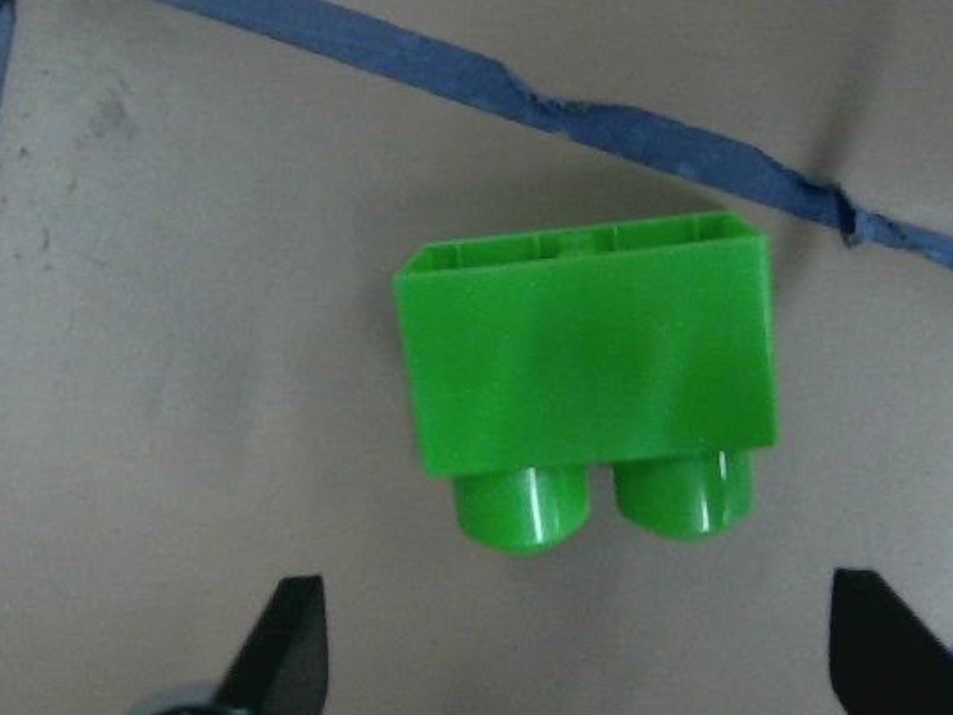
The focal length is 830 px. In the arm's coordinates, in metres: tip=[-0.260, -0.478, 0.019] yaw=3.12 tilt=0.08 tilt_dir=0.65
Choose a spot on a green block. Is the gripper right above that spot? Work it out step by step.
Green block: pixel (570, 348)
Spot straight below the gripper: (574, 548)
Offset right in the image ≈ -0.001 m
Offset up in the image ≈ 0.053 m
Image right, in the arm's axes = (cos(yaw), sin(yaw)) = (cos(3.12), sin(3.12)) = (-1.000, 0.022)
Image up, in the arm's axes = (-sin(yaw), cos(yaw)) = (-0.022, -1.000)
Move = offset right × image right + offset up × image up = -0.001 × (-1.000, 0.022) + 0.053 × (-0.022, -1.000) = (0.000, -0.053) m
Target = tip + move = (-0.260, -0.478) + (0.000, -0.053) = (-0.260, -0.531) m
Distance to move = √(0.000² + (-0.053)²) = 0.053 m
Lined up (within 0.02 m)? 0.053 ≥ 0.02, so no
